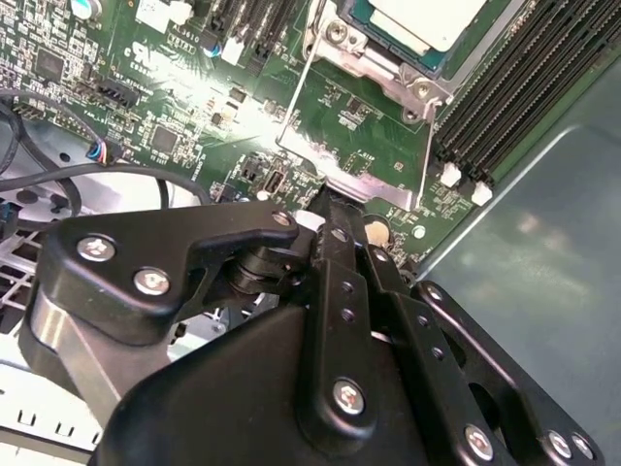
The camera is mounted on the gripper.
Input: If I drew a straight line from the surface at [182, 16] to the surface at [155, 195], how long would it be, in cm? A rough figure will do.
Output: roughly 11 cm
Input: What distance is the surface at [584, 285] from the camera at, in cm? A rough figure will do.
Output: roughly 14 cm
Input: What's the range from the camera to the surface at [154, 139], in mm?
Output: roughly 196 mm
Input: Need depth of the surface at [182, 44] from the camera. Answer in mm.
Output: roughly 170 mm
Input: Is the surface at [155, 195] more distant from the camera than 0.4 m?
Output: no
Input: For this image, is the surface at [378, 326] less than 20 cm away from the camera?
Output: yes
